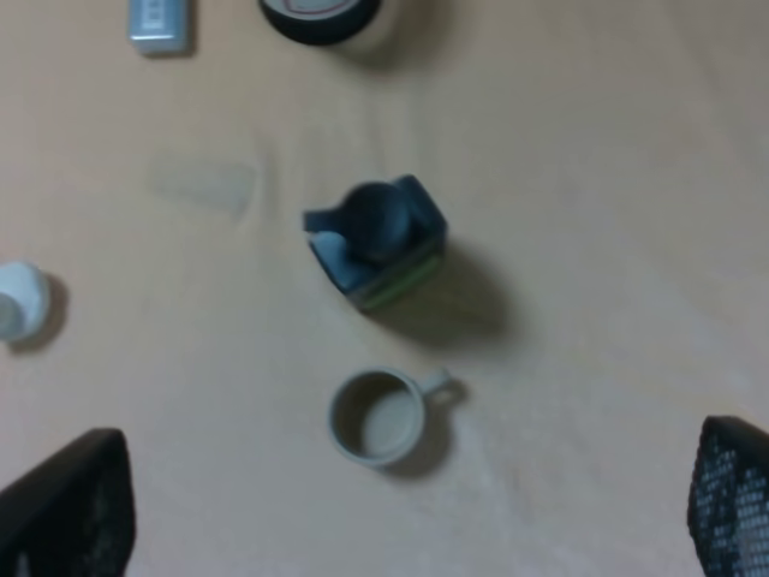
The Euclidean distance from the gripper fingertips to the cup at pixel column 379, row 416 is 0.32 m.
